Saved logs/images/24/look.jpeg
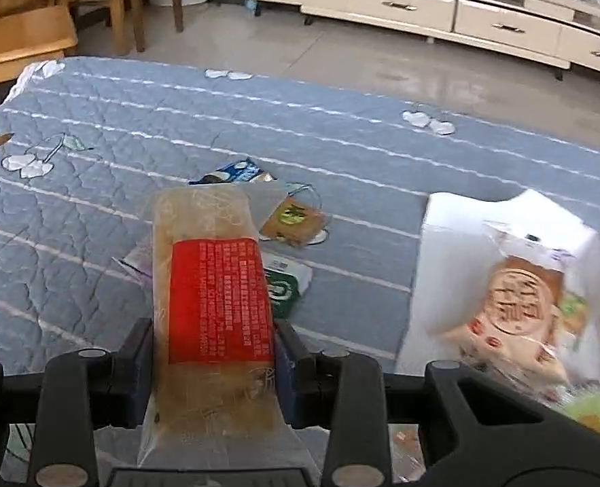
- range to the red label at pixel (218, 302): 13 cm
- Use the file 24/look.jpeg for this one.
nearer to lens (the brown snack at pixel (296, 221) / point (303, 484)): point (303, 484)
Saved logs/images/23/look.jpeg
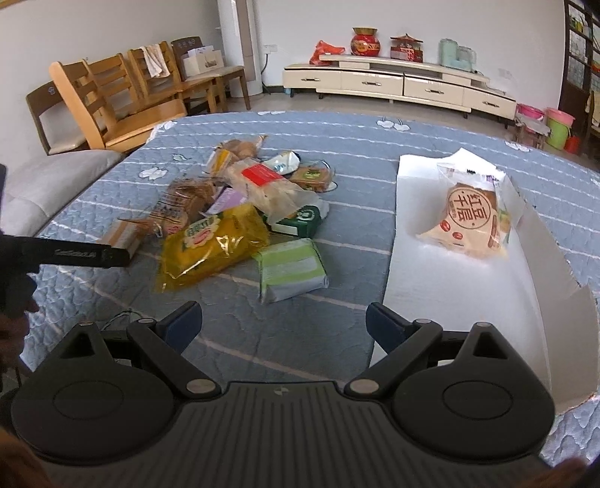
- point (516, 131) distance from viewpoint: 157 cm
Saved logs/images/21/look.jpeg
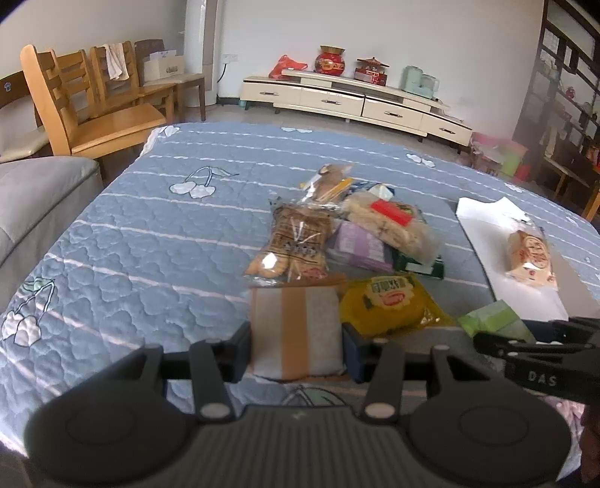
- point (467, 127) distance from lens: 215 cm
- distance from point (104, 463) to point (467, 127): 305 cm
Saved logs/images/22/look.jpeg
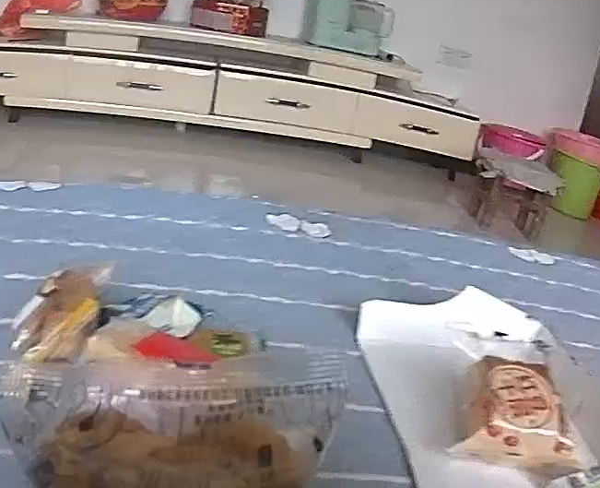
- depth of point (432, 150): 293 cm
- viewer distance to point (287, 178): 250 cm
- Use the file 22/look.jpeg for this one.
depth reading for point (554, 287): 71 cm
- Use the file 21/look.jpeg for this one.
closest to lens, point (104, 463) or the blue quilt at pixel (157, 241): point (104, 463)
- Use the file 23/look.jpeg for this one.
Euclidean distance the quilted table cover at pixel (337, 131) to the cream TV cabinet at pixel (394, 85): 213 cm
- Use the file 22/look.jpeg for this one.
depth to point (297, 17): 281 cm
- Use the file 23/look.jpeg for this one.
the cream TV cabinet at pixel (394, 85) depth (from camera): 208 cm
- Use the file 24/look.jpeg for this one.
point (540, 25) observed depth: 218 cm
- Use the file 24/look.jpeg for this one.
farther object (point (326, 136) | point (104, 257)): point (326, 136)
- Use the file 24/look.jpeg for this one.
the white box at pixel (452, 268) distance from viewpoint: 39 cm
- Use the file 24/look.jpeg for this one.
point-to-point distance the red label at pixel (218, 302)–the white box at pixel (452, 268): 29 cm
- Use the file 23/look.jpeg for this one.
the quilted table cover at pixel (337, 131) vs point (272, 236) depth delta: 22 cm
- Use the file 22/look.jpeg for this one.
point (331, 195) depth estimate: 246 cm
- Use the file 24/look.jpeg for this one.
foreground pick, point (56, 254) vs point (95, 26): point (56, 254)
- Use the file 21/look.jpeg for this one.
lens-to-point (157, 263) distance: 24 cm
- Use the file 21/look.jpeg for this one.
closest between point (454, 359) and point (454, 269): point (454, 359)
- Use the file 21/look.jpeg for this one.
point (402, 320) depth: 19 cm
